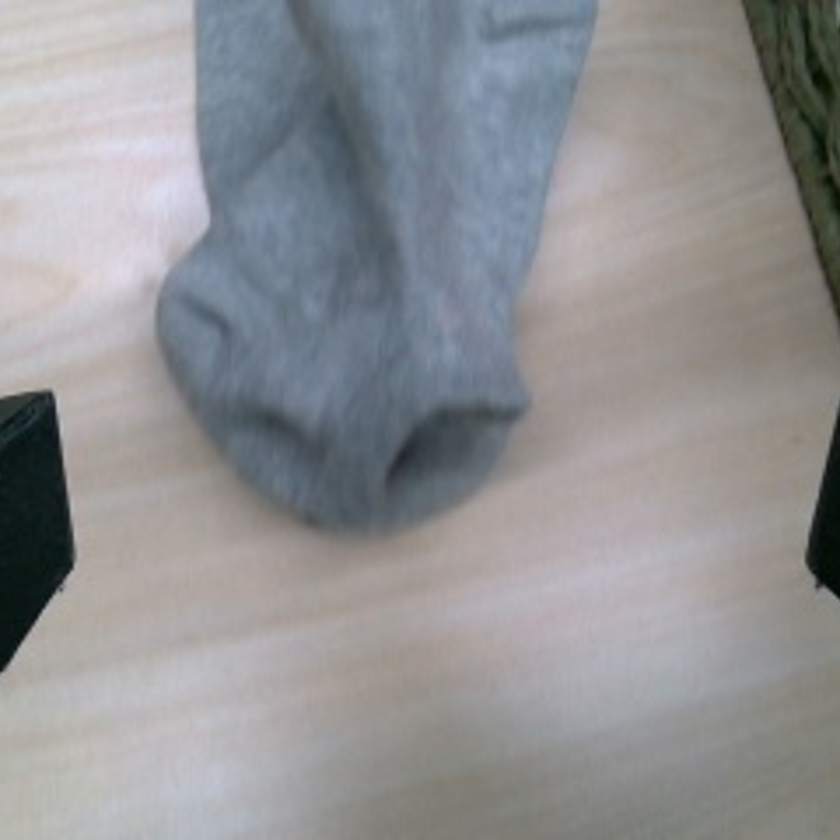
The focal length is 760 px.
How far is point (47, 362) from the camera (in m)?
0.17
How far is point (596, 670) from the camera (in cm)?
17.6
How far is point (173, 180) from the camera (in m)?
0.18
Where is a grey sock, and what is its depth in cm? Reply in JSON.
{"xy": [365, 264], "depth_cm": 16.8}
